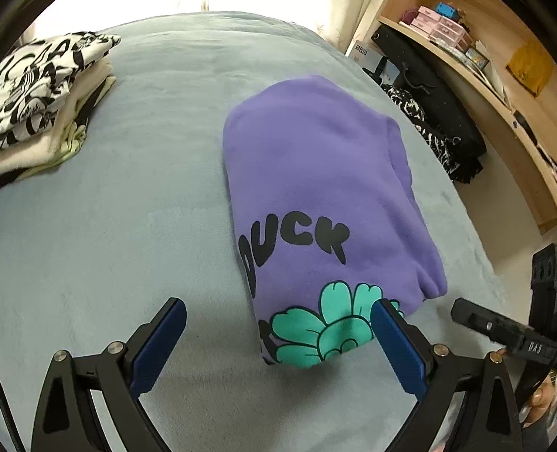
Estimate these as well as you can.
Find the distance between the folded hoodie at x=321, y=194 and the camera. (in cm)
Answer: I'd estimate 14.8 cm.
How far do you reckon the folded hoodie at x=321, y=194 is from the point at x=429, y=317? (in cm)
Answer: The distance is about 23.4 cm.
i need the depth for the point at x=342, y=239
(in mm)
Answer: Roughly 138 mm.
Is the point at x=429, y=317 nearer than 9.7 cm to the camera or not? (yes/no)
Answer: No
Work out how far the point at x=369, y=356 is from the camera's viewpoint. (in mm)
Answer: I'd estimate 192 mm.
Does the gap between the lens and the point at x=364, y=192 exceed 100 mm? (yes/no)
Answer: Yes
